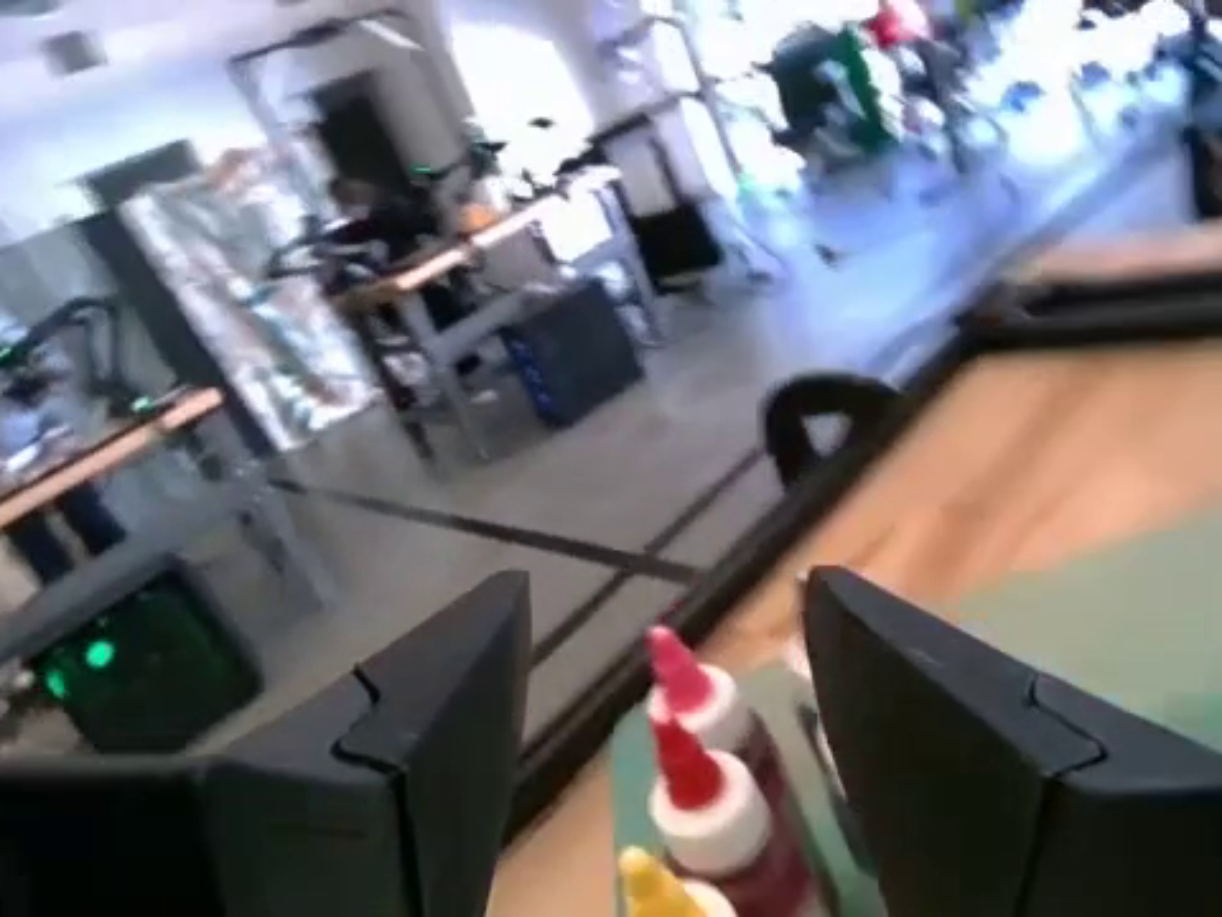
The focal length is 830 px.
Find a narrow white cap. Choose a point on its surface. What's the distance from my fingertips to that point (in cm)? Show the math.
Where the fingertips would meet: pixel (675, 610), depth ≈ 11.0 cm
Narrow white cap: pixel (714, 836), depth ≈ 19.7 cm
Ahead = object depth - fingertip depth = 19.7 - 11.0 = 8.7 cm
Right of the fingertips ≈ 1.8 cm
Down from the fingertips ≈ 7.0 cm
Straight-line distance = sqrt(ahead^2 + right^2 + down^2) = sqrt(8.7^2 + 1.8^2 + 7.0^2) = 11.3 cm
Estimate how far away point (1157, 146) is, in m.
3.130
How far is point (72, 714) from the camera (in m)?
2.231
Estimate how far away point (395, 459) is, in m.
4.065
